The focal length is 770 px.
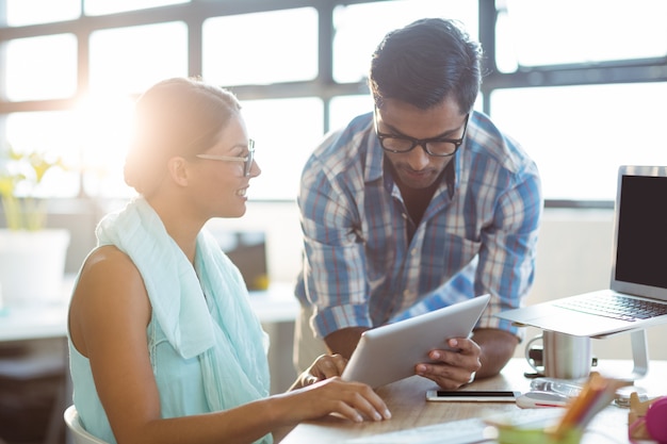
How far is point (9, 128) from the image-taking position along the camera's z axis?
16.5 feet

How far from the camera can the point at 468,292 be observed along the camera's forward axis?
7.00 feet

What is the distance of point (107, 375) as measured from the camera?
4.24 ft

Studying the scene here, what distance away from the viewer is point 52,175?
3449 millimetres

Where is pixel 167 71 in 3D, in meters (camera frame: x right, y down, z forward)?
(-0.98, -0.88, 4.56)

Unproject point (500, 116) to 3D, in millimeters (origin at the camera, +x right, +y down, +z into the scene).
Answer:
(753, -476, 3496)

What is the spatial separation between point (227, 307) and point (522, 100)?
2.21 metres

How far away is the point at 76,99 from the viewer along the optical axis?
4.71 metres

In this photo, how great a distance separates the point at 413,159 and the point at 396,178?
0.30 metres

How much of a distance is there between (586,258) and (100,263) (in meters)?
2.20

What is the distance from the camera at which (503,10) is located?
3459mm

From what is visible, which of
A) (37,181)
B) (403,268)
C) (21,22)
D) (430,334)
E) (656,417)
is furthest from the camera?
(21,22)

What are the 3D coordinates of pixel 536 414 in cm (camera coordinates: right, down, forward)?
(30, 29, 115)

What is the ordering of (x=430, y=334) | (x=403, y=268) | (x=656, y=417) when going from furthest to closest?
(x=403, y=268) → (x=430, y=334) → (x=656, y=417)

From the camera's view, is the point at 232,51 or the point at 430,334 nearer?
the point at 430,334

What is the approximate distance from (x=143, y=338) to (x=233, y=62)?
3176mm

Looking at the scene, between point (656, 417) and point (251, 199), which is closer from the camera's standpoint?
point (656, 417)

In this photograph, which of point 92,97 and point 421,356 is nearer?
point 421,356

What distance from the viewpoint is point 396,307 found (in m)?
2.04

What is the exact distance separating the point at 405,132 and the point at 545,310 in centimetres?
46

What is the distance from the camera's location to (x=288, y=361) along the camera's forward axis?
3.63 metres

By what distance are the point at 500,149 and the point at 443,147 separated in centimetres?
27

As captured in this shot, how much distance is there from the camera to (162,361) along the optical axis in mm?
1450
